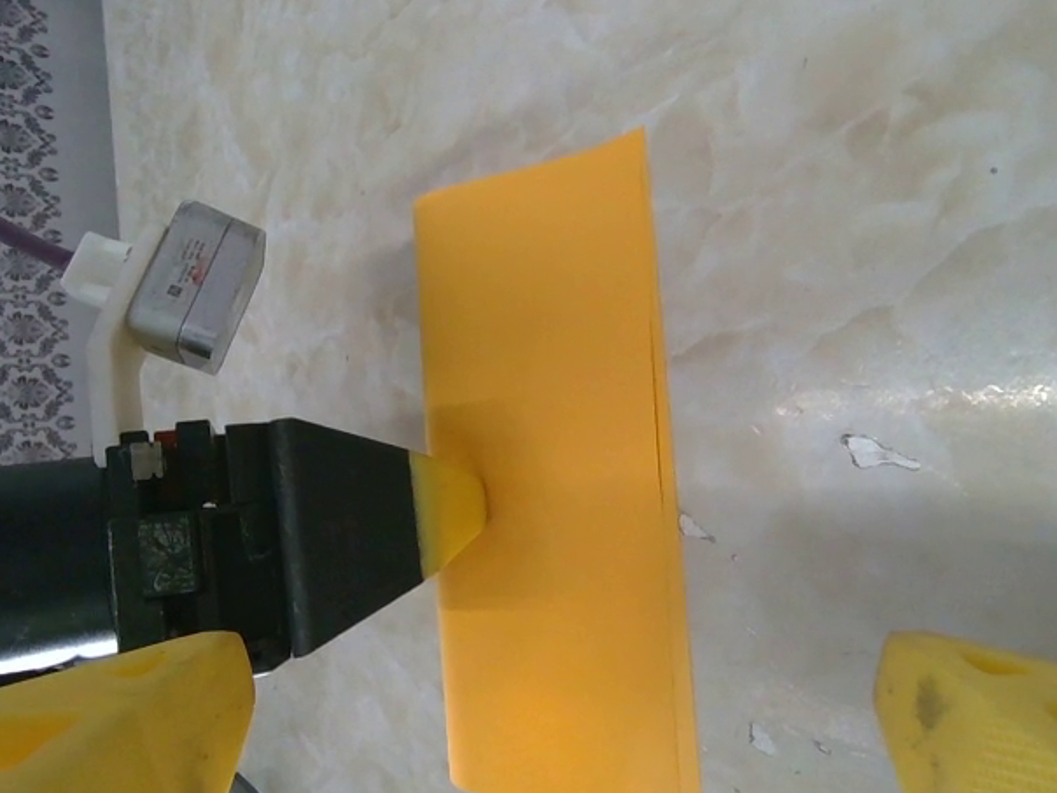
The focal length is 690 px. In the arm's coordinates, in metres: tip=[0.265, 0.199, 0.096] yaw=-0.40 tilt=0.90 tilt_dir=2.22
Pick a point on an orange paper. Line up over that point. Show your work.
Orange paper: at (562, 604)
Spot straight below the gripper: (850, 553)
Gap right in the picture ≈ -0.091 m
Gap up in the picture ≈ -0.033 m
Picture right, in the arm's axes = (cos(yaw), sin(yaw)) = (cos(-0.40), sin(-0.40)) = (0.921, -0.389)
Picture up, in the arm's axes = (-sin(yaw), cos(yaw)) = (0.389, 0.921)
Move = gap right · picture right + gap up · picture up = -0.091 · (0.921, -0.389) + (-0.033) · (0.389, 0.921) = (-0.097, 0.005) m
Target = tip + move = (0.265, 0.199) + (-0.097, 0.005) = (0.168, 0.204) m
Length of the move = √((-0.097)² + 0.005²) = 0.097 m
Already lined up (within 0.02 m)? 0.097 ≥ 0.02, so no
